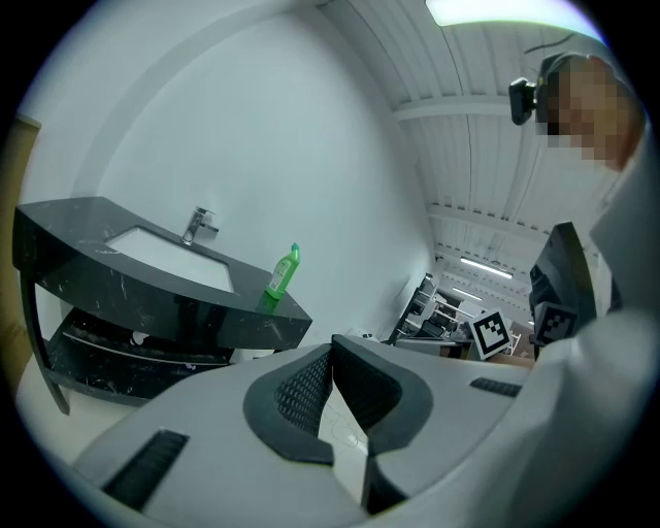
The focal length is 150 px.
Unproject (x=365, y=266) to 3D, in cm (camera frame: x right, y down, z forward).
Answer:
(36.7, 4.7, 174.5)

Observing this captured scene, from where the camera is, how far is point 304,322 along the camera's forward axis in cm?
59.7

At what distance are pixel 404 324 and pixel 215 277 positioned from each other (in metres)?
3.843

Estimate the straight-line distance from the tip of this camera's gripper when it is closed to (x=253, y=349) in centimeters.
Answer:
52.1

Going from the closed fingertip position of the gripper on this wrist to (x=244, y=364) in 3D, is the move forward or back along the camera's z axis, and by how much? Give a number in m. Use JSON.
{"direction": "back", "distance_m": 0.041}

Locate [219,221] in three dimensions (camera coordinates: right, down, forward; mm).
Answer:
(-596, -216, 696)

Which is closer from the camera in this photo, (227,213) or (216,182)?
(216,182)

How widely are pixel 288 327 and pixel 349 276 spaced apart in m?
1.115

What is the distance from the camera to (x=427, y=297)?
9.940 ft

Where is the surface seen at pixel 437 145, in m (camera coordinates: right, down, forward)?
(1.313, -1.468, 1.471)

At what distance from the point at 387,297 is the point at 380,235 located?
124.6cm

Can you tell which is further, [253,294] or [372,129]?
[372,129]

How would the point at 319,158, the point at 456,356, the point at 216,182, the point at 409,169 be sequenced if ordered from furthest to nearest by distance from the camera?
the point at 409,169 > the point at 319,158 > the point at 216,182 > the point at 456,356

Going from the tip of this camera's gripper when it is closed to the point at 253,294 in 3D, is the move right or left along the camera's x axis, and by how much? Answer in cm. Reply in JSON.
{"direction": "left", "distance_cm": 30.6}

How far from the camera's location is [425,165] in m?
1.873

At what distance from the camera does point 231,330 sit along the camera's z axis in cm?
40.0

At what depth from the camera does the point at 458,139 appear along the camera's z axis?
4.005 feet

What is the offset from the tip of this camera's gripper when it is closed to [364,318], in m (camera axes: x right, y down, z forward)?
(0.456, 0.773, 2.101)

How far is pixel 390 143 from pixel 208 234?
178.1cm

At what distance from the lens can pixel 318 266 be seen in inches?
50.11

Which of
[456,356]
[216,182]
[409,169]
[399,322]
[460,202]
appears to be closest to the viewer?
[456,356]

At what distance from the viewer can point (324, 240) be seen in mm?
1223

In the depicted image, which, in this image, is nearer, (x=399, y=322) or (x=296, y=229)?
(x=296, y=229)

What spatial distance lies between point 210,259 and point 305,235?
2.055 ft

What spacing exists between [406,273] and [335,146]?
2526 mm

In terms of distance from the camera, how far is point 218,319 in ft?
1.190

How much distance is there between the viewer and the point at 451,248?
3.594 meters
